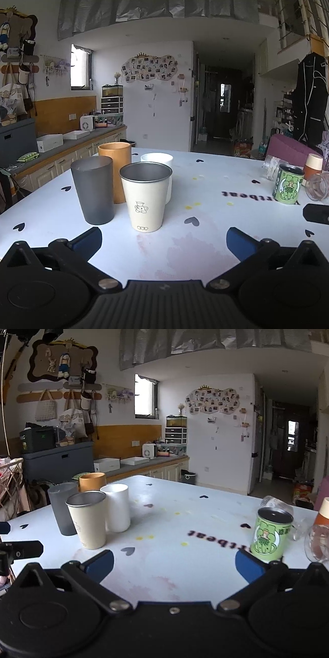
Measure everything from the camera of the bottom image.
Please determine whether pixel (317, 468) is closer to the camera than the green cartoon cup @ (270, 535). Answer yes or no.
No.
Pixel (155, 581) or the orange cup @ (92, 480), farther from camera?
The orange cup @ (92, 480) is further.
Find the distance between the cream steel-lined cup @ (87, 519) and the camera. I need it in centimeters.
It's roughly 32.3 centimeters from the lens.
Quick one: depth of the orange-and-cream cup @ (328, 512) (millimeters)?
The camera is 300 millimeters from the orange-and-cream cup @ (328, 512).
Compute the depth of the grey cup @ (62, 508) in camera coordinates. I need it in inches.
Approximately 14.7 inches.
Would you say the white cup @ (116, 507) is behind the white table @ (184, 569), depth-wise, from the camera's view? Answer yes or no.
Yes.
